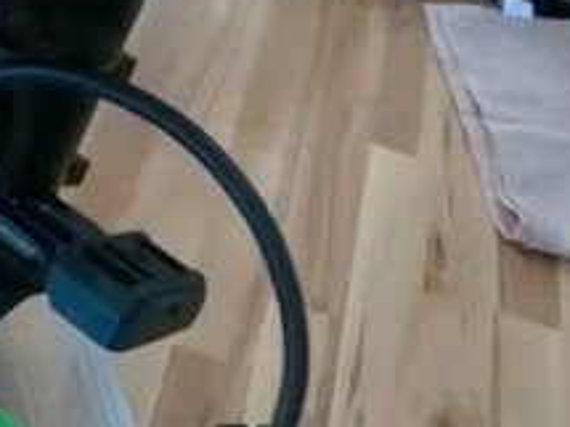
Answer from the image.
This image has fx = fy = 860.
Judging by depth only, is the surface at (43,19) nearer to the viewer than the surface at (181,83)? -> yep
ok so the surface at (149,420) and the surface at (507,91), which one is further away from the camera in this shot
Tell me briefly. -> The surface at (507,91) is deeper.
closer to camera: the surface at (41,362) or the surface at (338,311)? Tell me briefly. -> The surface at (41,362) is closer to the camera.
